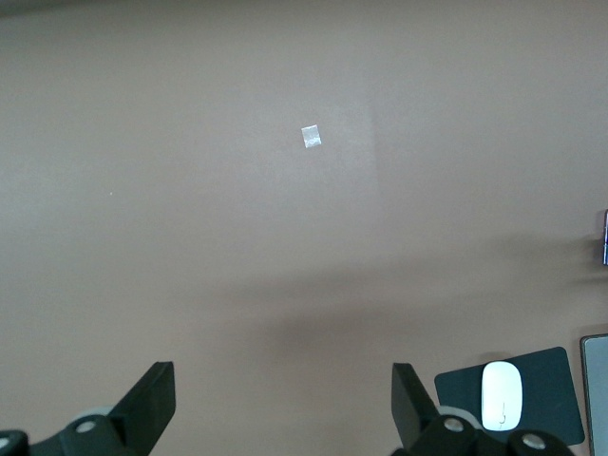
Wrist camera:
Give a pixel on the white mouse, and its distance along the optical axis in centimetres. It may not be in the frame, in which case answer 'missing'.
503,395, 55.2 centimetres

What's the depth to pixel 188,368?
Looks like 59.6 centimetres.

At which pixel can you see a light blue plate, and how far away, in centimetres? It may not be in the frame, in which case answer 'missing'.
missing

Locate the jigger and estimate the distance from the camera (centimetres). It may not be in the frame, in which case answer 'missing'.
missing

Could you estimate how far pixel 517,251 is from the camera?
I'd say 55.0 centimetres.

